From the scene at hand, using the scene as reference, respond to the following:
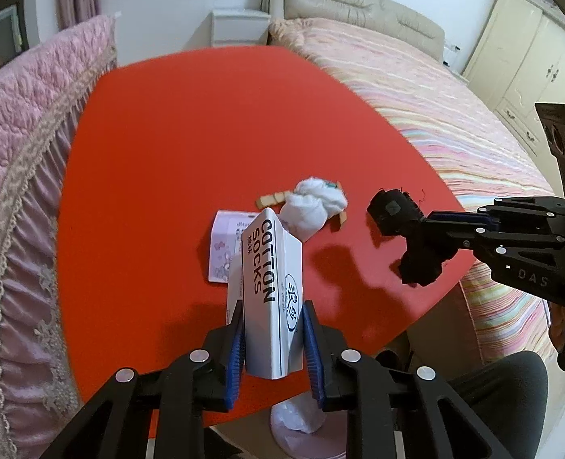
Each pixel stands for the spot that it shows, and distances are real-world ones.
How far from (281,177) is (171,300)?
0.17m

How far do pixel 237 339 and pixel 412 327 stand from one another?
63.7 cm

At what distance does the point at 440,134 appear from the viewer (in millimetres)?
578

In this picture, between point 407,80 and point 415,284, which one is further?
point 407,80

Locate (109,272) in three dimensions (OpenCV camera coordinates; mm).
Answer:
(-152, 35, 177)

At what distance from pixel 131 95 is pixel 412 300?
1.725ft

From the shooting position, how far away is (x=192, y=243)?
8.21 inches

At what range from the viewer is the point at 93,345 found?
140 millimetres

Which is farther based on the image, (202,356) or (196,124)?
(196,124)

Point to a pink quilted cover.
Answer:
[1, 177]

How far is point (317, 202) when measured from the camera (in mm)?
206

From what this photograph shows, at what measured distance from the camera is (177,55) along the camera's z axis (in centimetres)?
47.7

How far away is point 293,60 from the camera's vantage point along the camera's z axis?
0.52 metres

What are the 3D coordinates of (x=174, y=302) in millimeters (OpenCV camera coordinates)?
(-85, 56, 176)

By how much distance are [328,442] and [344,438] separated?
0.147ft

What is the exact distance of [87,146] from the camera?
0.26m

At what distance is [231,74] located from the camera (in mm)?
419

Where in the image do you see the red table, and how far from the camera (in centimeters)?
(175, 137), 28.5 centimeters

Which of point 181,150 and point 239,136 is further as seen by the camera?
point 239,136
